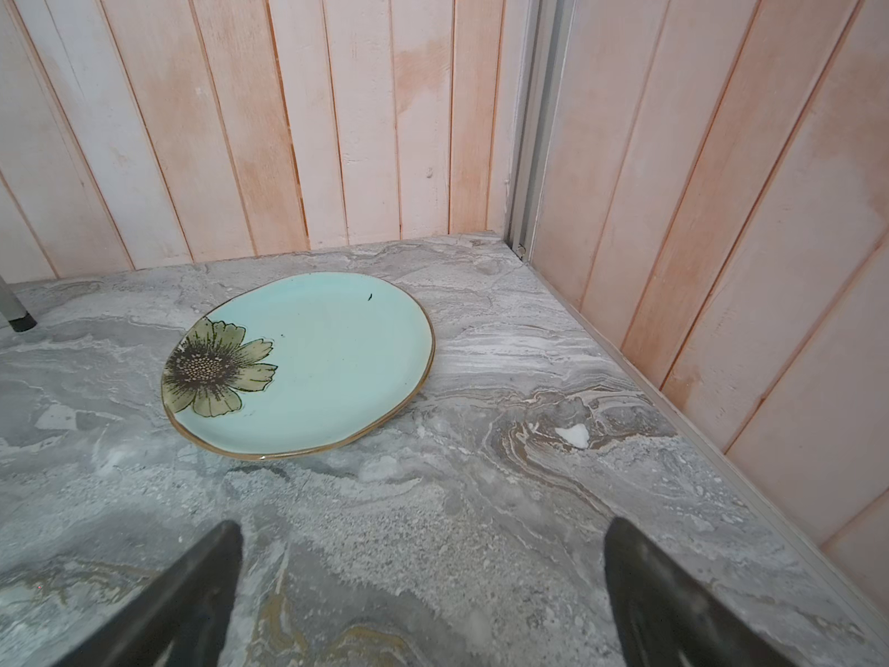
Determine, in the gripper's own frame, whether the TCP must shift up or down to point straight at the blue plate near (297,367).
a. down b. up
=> a
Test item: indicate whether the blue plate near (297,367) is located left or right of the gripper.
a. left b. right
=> a
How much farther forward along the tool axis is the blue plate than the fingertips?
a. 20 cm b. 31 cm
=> a
